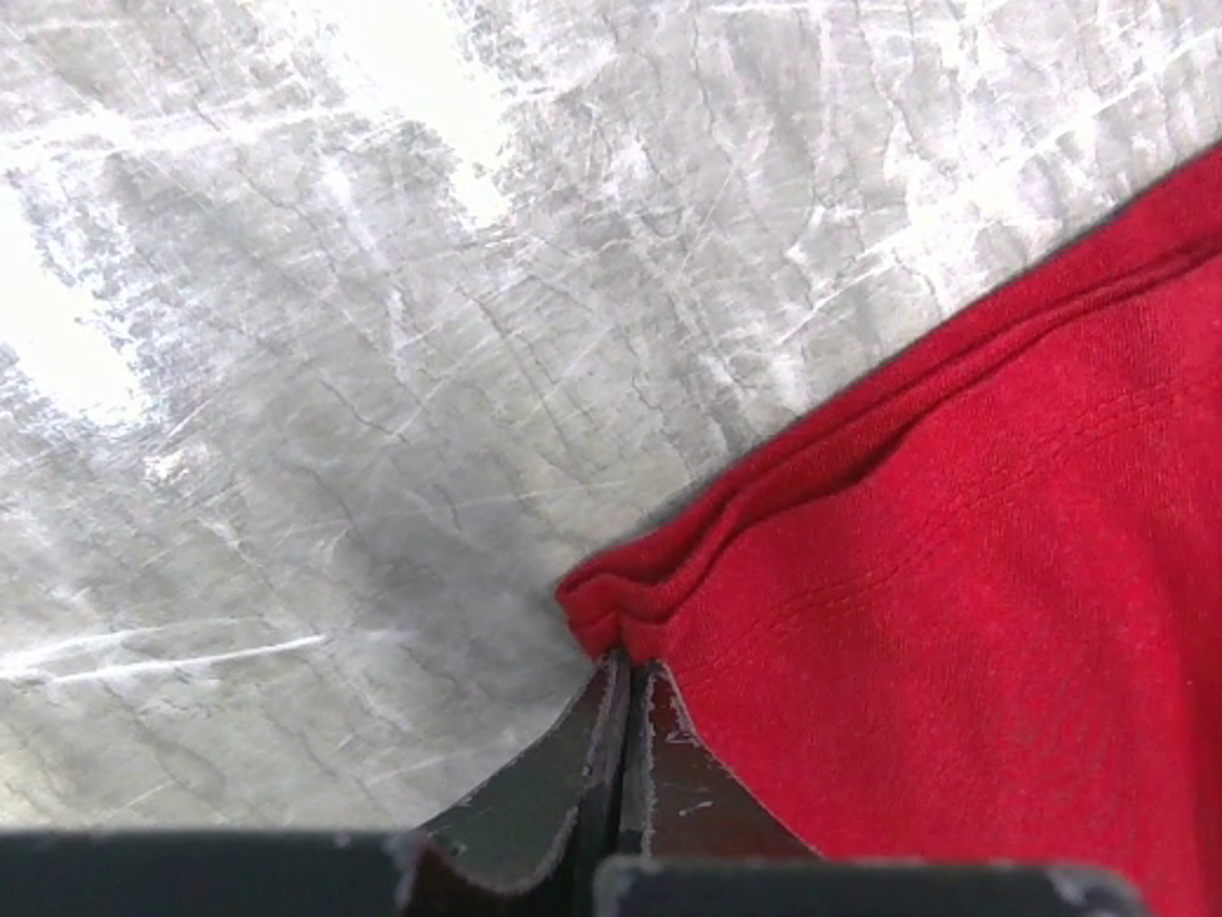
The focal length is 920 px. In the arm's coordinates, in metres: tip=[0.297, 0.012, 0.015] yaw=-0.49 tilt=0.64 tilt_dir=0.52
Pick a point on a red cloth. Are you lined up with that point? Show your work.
Red cloth: pixel (1077, 588)
Where the gripper would land if it went straight down: (626, 665)
Gap right in the image ~ 0.088 m
Gap up in the image ~ 0.005 m
Image right, in the arm's axes = (cos(yaw), sin(yaw)) = (cos(-0.49), sin(-0.49)) = (0.882, -0.471)
Image up, in the arm's axes = (-sin(yaw), cos(yaw)) = (0.471, 0.882)
Move = gap right * image right + gap up * image up = 0.088 * (0.882, -0.471) + 0.005 * (0.471, 0.882) = (0.080, -0.037) m
New position = tip + move = (0.297, 0.012) + (0.080, -0.037) = (0.377, -0.025) m
Distance to move = sqrt(0.080**2 + (-0.037)**2) = 0.088 m
Lined up (within 0.02 m)? 0.088 >= 0.02, so no
